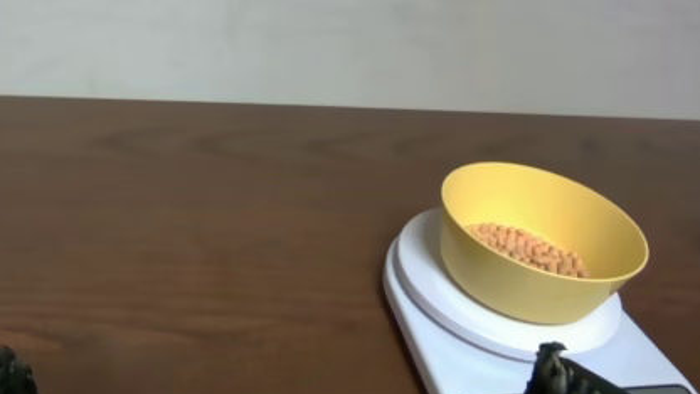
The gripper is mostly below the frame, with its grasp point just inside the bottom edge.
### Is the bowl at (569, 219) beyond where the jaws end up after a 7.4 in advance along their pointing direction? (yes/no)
yes

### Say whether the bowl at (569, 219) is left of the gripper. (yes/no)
no

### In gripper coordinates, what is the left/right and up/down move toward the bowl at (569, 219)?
right by 7.5 in / down by 4.1 in

